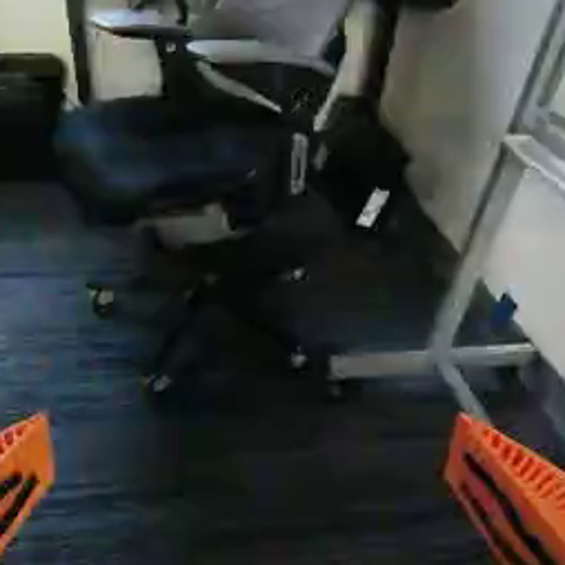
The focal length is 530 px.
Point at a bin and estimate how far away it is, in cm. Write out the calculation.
Position in the image: (12, 110)
Edges: (7, 54), (7, 179)
Size in pixels = 179 − 54 = 125 px
Actual size ≈ 46.2 cm
Distance from the camera = focal length × actual size / size in pixels = 530 × 46.2 / 125 = 195.9 cm
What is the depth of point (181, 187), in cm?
104.2
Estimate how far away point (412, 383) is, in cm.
139.9
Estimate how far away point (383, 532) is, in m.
1.086
